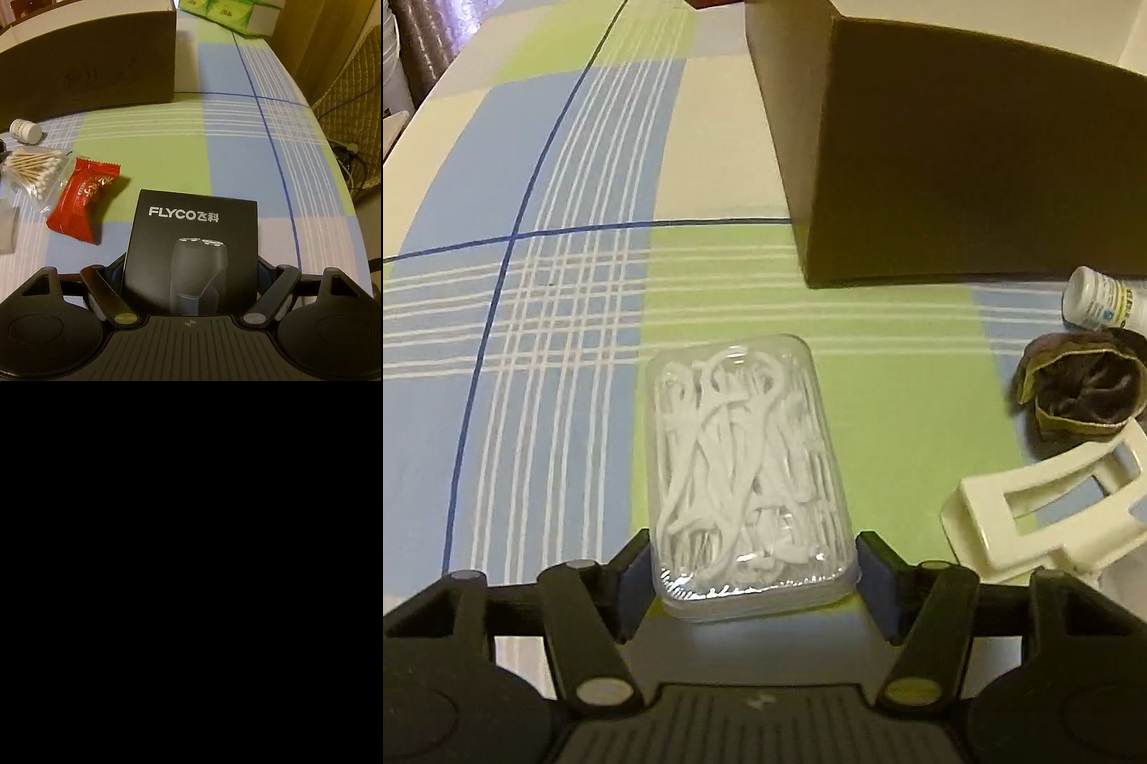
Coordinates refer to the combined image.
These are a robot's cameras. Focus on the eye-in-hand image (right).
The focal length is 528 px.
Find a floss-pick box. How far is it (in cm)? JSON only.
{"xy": [746, 471], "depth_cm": 14.3}
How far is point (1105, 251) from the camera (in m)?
0.208
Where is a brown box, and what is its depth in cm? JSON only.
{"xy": [1012, 167], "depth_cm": 16.0}
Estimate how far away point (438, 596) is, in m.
0.080
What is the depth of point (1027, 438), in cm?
19.3
